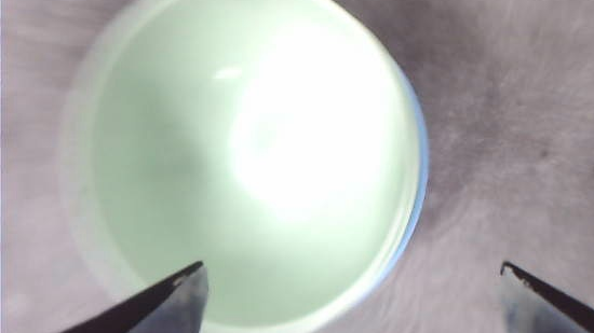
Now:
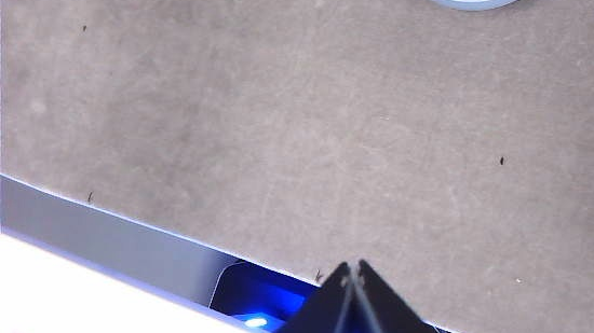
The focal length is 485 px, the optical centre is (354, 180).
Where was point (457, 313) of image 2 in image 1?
out of view
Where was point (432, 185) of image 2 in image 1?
out of view
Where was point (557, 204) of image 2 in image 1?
out of view
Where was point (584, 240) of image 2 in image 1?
out of view
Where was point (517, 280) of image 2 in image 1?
out of view
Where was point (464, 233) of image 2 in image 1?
out of view
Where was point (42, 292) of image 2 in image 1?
out of view
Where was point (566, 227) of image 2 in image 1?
out of view
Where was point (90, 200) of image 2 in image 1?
out of view
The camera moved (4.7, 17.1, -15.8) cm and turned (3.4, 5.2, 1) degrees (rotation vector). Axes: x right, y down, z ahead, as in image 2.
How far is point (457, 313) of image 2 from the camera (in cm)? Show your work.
Same point in image 1: out of view, so can't triangulate
Depth by eye ≈ 35.1 cm
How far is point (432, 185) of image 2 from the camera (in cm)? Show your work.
Same point in image 1: out of view, so can't triangulate
Depth by eye ≈ 36.6 cm
